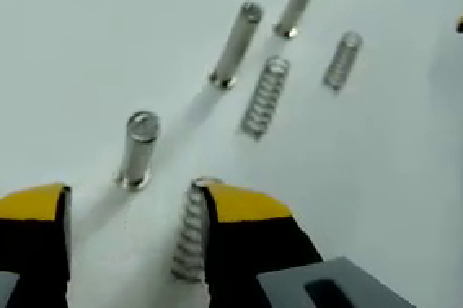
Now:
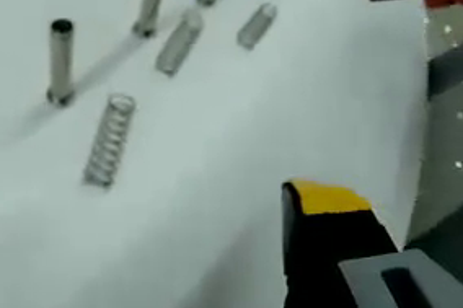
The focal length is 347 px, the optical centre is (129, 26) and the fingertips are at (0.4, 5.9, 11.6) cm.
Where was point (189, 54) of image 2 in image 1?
[277, 106]
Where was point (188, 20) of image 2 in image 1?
[271, 64]
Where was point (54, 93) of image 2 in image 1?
[127, 177]
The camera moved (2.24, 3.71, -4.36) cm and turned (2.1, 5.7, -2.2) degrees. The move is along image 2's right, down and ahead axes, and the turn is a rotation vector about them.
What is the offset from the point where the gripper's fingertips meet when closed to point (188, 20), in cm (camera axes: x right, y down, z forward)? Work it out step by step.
Match in image 1: (271, 64)
Lens distortion: large, but it has little effect on this depth
Corrected for the turn = (271, 64) rotated by (-2.1, -5.7, 2.2) degrees = (231, 80)
Shift in y = 80 - 20 = 60 px
Pixels from centre = 80 - 26 = 54 px
Depth = (focal length × move down - pixels from centre × move ahead) / shift = (347 × 3.71 - 54 × (-4.36)) / 60 = (1287.37 - (-235.44)) / 60 = 1522.81 / 60 = 25.4 cm
Right of the camera = (x - centre x) × depth / focal length = (188 - 129) × 25.4 / 347 = 4.3 cm
Down from the camera = (y - centre y) × depth / focal length = (20 - 26) × 25.4 / 347 = -0.4 cm
From the fingertips = (right, down, depth) - fingertips = (4.3, -0.4, 25.4) - (0.4, 5.9, 11.6) = (3.9, -6.3, 13.8) cm
Between the fingers? no
